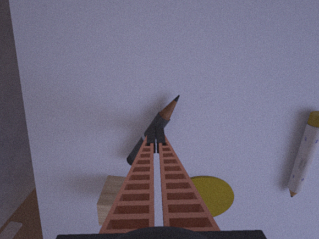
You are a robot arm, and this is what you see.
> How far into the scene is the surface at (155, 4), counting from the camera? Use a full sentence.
From the viewpoint of this photo, the surface at (155, 4) is 5.1 in away.
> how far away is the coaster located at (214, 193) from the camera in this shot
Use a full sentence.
The depth of the coaster located at (214, 193) is 9.3 in.
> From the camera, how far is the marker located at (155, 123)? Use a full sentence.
Looking through the camera, the marker located at (155, 123) is about 6.6 in away.
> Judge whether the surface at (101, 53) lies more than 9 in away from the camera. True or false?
false
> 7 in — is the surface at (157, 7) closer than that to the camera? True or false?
true
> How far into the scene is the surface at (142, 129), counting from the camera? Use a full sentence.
The surface at (142, 129) lies at roughly 7.4 in from the camera.
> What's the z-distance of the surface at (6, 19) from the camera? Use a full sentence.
The surface at (6, 19) is at a depth of 18.1 in.
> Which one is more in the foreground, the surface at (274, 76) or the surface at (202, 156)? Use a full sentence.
Looking at the surface at (274, 76) and the surface at (202, 156), what sits nearer the lens is the surface at (274, 76).
